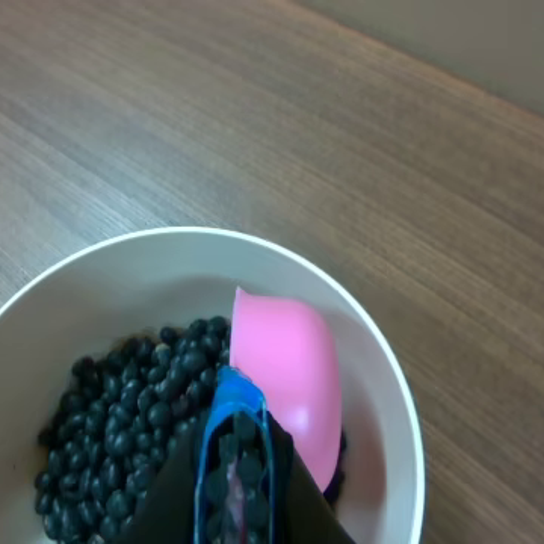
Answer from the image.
What's the spacing between the jaw tips and the white bowl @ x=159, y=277? Roughly is fine. Answer in a sentence.
Answer:
From the fingertips, the distance to the white bowl comes to 13 cm.
